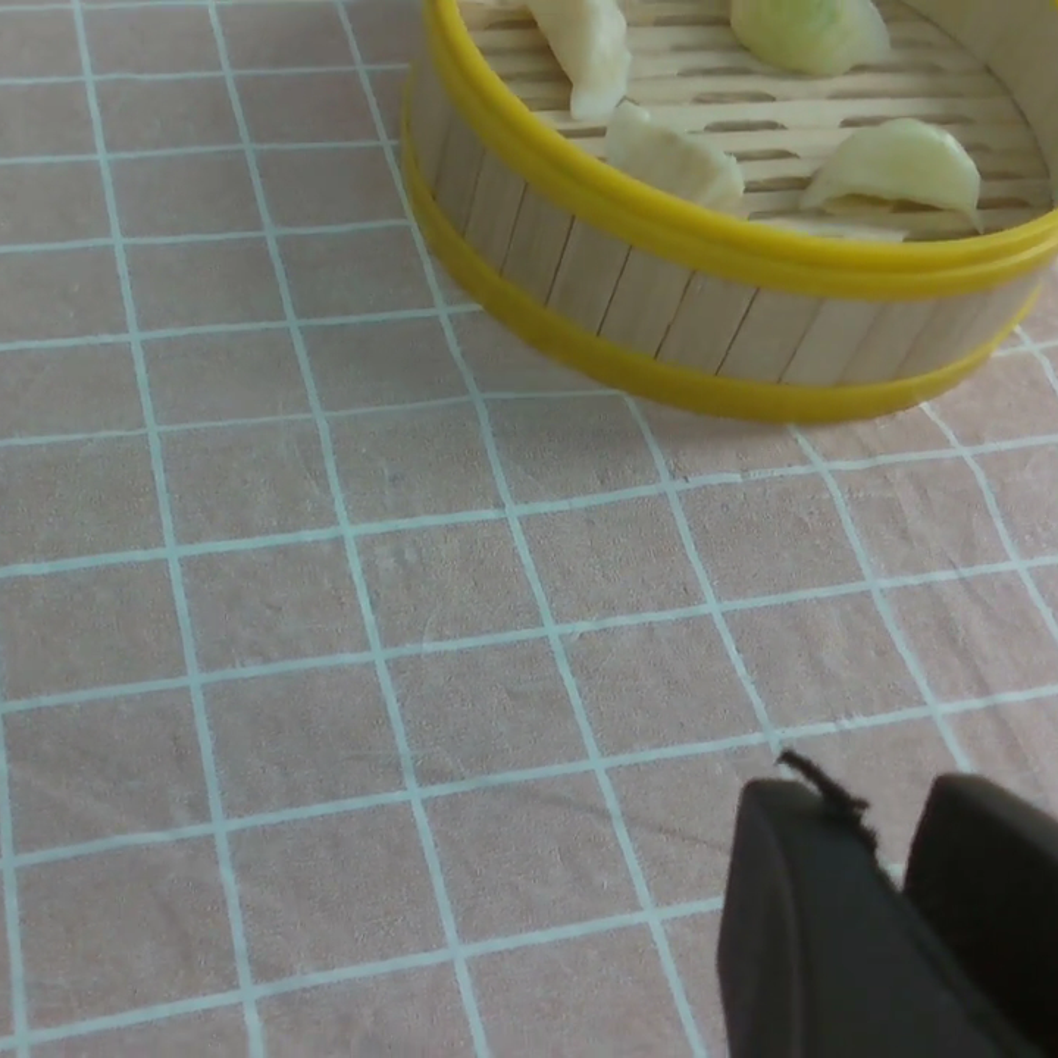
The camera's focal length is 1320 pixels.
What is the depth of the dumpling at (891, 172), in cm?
42.9
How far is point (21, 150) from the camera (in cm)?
45.0
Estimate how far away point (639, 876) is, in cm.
32.8
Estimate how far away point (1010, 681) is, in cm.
37.8
